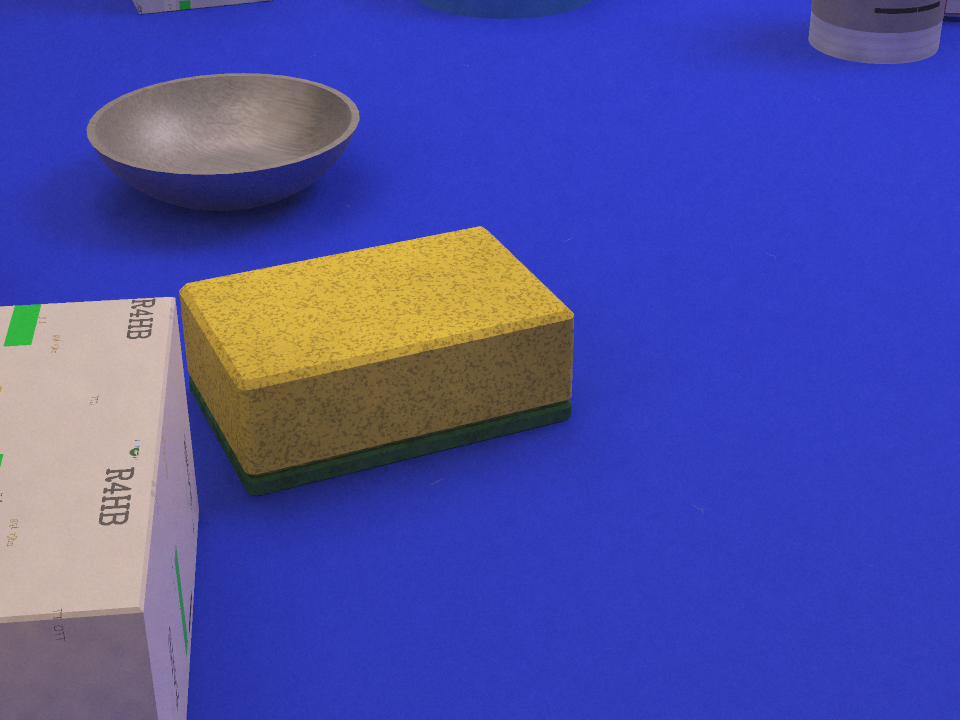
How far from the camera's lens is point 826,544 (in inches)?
16.88

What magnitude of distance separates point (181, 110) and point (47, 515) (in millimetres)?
357

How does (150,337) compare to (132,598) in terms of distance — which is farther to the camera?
(150,337)

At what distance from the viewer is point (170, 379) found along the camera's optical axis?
38.3 cm

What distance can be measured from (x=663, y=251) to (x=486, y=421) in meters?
0.14

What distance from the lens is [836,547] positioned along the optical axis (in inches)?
16.84

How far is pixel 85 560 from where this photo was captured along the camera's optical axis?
1.028ft

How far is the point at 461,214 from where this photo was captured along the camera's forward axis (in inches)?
23.98

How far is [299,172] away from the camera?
58.9 cm

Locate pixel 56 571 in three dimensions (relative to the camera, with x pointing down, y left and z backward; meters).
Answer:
(0.041, 0.082, -0.310)

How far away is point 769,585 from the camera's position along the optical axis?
414 millimetres

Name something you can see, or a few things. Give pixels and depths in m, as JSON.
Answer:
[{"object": "bowl", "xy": [224, 138], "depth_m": 0.657}]

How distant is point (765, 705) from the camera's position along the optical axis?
1.230 feet

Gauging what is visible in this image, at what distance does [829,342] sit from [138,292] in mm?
235

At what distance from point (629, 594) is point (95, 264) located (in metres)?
0.26

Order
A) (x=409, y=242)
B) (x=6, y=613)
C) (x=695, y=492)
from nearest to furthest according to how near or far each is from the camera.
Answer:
(x=6, y=613)
(x=695, y=492)
(x=409, y=242)

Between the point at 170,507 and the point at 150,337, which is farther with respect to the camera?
the point at 150,337

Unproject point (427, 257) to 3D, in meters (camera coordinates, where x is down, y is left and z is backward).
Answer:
(-0.032, 0.016, -0.494)
